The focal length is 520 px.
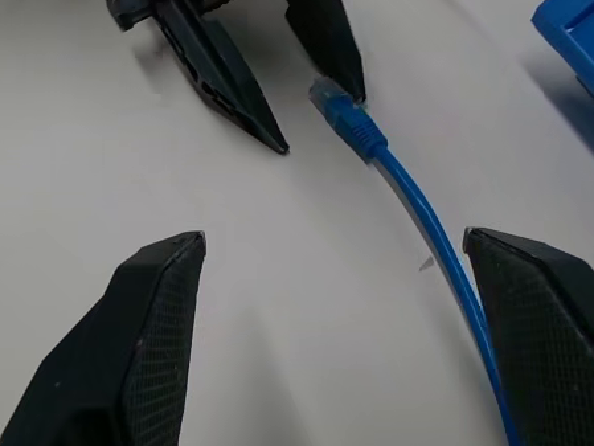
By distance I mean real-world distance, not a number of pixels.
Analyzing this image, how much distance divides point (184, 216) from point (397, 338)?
82 mm

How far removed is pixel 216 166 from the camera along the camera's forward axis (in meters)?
0.193

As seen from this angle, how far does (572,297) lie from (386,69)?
170 millimetres

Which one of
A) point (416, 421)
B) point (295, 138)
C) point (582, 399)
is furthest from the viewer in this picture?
point (295, 138)

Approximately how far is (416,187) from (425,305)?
41 millimetres

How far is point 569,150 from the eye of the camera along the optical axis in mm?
209

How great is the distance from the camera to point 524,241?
0.292 ft

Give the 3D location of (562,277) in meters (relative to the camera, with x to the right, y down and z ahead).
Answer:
(0.038, 0.008, 0.075)

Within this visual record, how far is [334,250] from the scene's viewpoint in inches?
7.14

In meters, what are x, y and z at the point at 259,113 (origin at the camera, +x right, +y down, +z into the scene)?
(-0.013, -0.040, 0.190)

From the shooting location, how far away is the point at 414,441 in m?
0.155

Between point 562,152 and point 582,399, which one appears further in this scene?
point 562,152

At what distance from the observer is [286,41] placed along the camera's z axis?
22.8 centimetres

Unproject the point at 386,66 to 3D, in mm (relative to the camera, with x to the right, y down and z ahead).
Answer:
(39, -67, 225)

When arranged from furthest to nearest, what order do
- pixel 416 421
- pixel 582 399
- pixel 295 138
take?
pixel 295 138 → pixel 416 421 → pixel 582 399

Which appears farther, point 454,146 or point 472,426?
point 454,146

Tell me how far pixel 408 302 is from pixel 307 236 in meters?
0.040

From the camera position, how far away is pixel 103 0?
22.9 cm

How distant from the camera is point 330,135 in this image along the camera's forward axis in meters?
0.204

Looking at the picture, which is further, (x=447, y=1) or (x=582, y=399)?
(x=447, y=1)

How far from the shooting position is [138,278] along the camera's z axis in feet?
0.252

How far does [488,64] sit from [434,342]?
0.427ft

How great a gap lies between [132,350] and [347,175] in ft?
0.462
